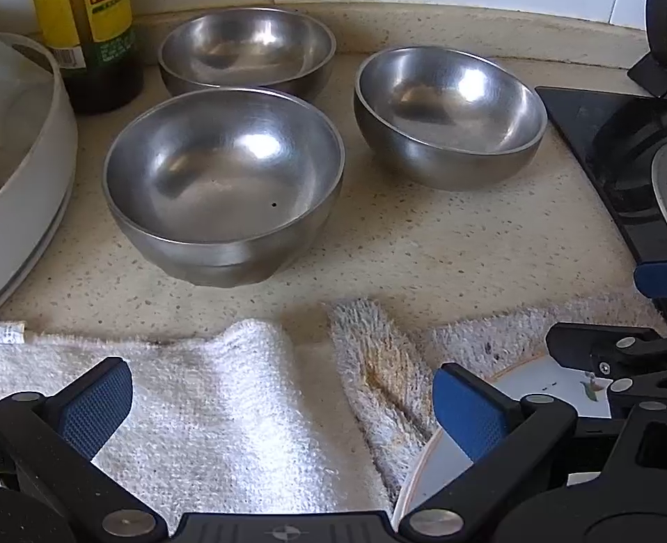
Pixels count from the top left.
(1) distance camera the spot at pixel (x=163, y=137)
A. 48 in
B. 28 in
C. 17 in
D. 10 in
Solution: D
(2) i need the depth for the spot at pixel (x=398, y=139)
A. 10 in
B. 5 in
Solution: A
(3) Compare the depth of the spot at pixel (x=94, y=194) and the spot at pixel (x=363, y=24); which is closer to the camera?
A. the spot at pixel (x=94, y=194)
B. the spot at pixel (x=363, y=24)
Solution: A
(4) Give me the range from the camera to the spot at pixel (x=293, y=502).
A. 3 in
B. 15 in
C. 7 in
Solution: C
